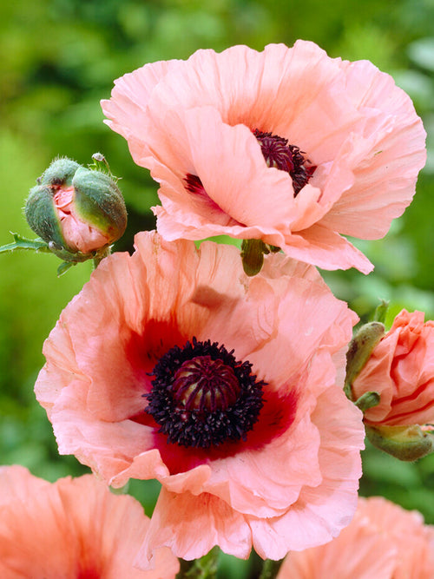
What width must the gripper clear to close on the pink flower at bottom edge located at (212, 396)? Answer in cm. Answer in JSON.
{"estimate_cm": 11.8}
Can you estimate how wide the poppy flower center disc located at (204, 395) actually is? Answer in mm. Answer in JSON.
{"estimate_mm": 39}
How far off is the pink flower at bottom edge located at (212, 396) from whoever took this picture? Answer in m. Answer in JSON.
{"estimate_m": 0.409}
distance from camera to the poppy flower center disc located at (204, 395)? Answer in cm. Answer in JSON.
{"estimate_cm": 40.9}
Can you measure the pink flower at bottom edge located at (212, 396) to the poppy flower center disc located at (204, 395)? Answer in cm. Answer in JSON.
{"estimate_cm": 0.3}
